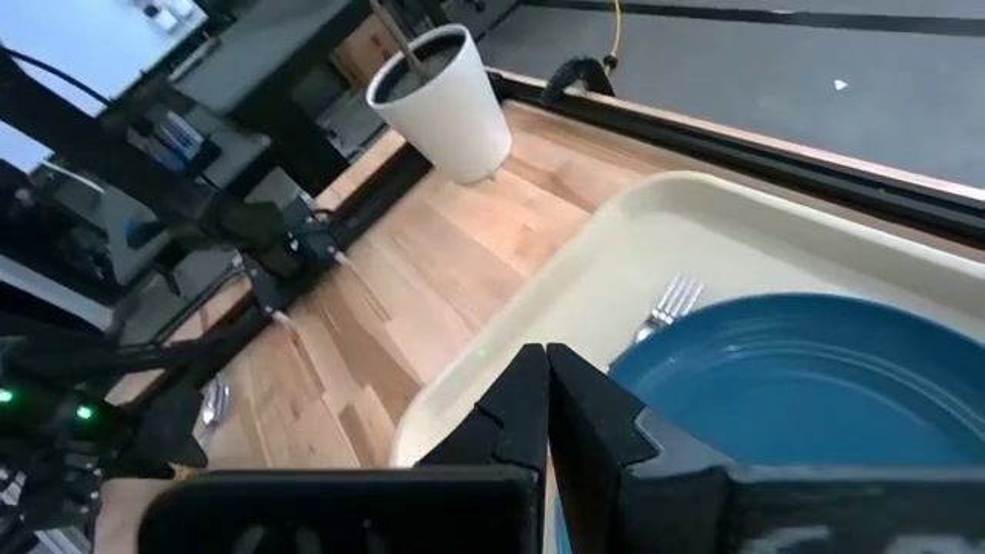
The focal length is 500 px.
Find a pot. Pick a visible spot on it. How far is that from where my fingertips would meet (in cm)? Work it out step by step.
Where the fingertips would meet: at (550, 361), depth: about 10.9 cm
Pot: at (442, 105), depth: about 51.2 cm
Ahead = object depth - fingertip depth = 51.2 - 10.9 = 40.3 cm
Right of the fingertips: about -7.2 cm
Down from the fingertips: about -19.4 cm
Total distance = sqrt(ahead^2 + right^2 + down^2) = sqrt(40.3^2 + (-7.2)^2 + (-19.4)^2) = 45.3 cm
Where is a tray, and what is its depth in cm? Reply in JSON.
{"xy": [617, 277], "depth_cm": 41.8}
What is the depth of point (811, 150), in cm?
38.9
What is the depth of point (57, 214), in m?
2.881
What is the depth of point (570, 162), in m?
0.540
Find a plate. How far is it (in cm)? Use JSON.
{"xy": [801, 390], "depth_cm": 29.5}
